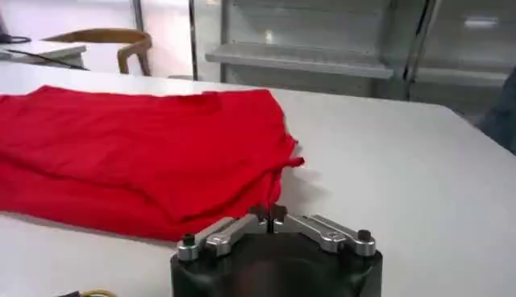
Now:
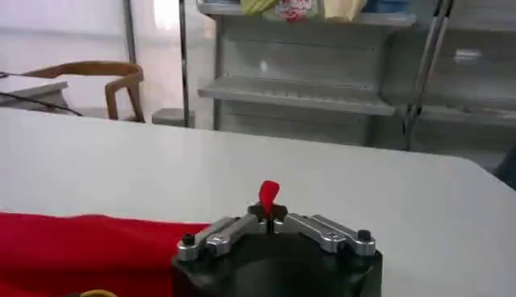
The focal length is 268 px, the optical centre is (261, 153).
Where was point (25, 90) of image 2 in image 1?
[51, 52]
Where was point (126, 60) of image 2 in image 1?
[135, 28]
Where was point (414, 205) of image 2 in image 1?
[385, 133]
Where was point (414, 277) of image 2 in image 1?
[373, 170]
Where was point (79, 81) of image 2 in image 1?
[89, 49]
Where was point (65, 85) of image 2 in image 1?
[84, 49]
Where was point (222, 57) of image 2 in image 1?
[228, 23]
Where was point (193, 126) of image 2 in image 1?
hidden
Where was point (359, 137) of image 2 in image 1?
hidden
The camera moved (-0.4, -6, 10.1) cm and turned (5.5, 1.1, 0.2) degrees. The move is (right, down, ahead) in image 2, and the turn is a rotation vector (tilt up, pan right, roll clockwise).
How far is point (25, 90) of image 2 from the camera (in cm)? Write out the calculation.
Same point in image 1: (51, 52)
Lens distortion: small
Without the rotation = (51, 52) rotated by (-5.5, -1.1, -0.2) degrees = (49, 80)
Shift in x = 49 - 25 = 24 px
Pixels from centre = 49 - 261 = -212 px
Depth = (focal length * move right - pixels from centre * move ahead) / shift = (268 * (-0.4) - (-212) * 10.1) / 24 = (-107.2 - (-2141.2)) / 24 = 2034 / 24 = 84.8 cm
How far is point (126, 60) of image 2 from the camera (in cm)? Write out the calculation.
Same point in image 1: (135, 28)
Lens distortion: small
Without the rotation = (135, 28) rotated by (-5.5, -1.1, -0.2) degrees = (133, 58)
Shift in x = 133 - 126 = 7 px, too small to triangulate
Estimated depth ≈ 189.7 cm
